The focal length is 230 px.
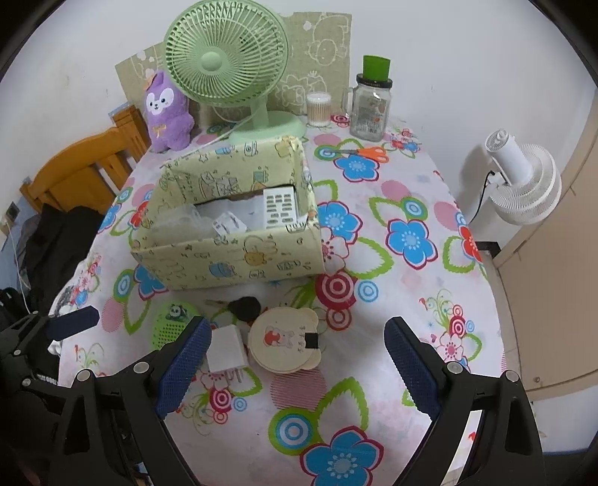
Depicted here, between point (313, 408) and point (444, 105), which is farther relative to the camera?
point (444, 105)

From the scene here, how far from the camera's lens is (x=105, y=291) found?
27.9cm

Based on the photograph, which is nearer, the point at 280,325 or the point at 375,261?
the point at 280,325

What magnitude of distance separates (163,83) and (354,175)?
0.493 metres

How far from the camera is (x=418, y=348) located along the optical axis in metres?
0.080

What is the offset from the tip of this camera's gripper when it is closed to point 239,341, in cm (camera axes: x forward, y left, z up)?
(8.8, 6.0, -5.1)

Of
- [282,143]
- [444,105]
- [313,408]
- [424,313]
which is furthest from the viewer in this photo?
[444,105]

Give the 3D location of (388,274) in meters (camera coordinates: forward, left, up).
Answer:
(0.271, -0.114, -0.023)

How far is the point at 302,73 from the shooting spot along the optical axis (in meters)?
0.414

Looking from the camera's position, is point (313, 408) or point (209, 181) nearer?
point (313, 408)

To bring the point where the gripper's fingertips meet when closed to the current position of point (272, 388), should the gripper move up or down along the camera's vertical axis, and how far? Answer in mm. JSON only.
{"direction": "down", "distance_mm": 103}

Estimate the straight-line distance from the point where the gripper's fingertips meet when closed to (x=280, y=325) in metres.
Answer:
0.118

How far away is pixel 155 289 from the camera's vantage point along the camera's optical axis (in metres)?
0.277

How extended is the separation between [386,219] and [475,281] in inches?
6.48

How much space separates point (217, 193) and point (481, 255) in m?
1.436

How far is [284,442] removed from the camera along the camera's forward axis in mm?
178

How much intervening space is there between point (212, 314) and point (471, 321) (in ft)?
1.081

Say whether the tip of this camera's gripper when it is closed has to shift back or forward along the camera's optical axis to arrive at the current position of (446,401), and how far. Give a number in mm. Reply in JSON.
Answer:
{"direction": "back", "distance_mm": 79}

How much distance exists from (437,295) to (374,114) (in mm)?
348

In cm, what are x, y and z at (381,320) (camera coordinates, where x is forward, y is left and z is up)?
(24.2, -9.5, -7.4)

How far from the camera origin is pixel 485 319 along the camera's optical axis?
22.5 cm

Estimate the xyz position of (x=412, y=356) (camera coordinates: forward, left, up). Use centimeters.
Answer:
(7.9, -4.7, -4.1)

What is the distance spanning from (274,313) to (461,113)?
71.8 cm

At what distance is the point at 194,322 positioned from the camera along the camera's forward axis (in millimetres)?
100

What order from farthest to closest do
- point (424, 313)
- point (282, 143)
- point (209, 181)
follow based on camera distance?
1. point (209, 181)
2. point (282, 143)
3. point (424, 313)

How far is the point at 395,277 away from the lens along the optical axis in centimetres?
26.9

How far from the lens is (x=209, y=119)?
508 mm
